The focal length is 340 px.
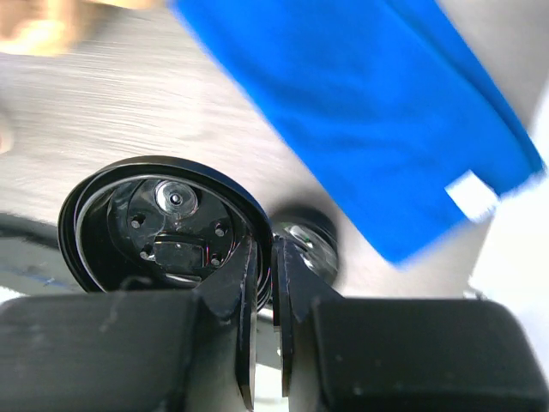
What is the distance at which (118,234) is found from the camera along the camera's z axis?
0.150 meters

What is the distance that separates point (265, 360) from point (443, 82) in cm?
36.4

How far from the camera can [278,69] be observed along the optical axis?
28.1 cm

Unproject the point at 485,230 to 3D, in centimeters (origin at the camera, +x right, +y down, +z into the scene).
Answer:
(18.8, 2.2, 29.8)

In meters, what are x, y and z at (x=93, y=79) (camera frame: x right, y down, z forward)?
(-0.192, -0.133, 0.351)

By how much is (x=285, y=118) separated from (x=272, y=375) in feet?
1.081

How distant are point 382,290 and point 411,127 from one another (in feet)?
0.561

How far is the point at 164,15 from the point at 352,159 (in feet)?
0.711

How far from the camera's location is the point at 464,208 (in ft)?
0.906

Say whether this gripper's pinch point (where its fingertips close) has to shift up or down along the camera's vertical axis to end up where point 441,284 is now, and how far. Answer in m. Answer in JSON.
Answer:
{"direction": "down", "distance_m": 0.060}

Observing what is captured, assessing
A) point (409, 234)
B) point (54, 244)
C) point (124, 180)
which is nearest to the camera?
point (124, 180)

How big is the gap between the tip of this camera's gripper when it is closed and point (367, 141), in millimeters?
171

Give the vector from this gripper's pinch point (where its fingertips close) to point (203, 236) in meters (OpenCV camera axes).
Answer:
(-0.029, -0.004, 0.001)

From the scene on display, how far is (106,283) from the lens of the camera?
150 mm

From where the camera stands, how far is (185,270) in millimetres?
158

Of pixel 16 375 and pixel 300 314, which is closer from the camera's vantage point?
pixel 16 375

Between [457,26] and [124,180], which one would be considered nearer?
[124,180]

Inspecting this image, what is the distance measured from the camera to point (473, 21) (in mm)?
246

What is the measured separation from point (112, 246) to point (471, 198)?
26.3 cm

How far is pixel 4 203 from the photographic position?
0.461m

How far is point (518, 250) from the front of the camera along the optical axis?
29.4 centimetres

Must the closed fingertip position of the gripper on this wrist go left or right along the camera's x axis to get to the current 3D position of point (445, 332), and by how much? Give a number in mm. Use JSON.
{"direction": "right", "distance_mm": 19}

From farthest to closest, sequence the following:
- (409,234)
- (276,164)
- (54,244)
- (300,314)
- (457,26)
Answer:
1. (54,244)
2. (276,164)
3. (409,234)
4. (457,26)
5. (300,314)

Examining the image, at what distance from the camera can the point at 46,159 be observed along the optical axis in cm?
40.9

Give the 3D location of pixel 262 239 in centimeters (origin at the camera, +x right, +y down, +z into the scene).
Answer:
(-0.5, 1.4, 13.4)

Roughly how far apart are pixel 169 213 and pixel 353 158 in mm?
190

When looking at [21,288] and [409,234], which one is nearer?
[409,234]
